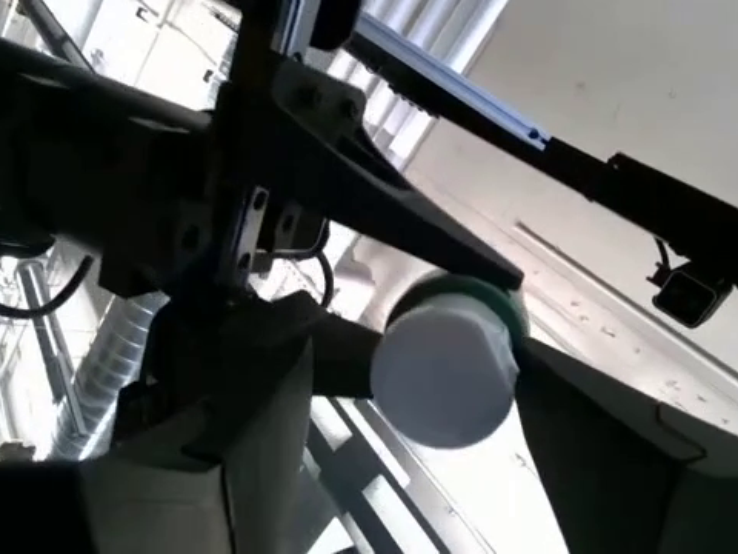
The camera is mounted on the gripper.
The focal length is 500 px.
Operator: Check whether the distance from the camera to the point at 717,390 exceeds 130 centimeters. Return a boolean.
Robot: true
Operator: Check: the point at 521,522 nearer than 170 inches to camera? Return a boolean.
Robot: true
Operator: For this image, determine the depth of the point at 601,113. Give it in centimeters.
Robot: 213.6 centimeters
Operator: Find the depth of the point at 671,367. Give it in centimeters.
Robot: 180.2 centimeters
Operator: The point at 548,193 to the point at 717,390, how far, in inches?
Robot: 37.8 inches
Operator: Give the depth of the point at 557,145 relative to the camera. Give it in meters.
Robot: 0.589 meters
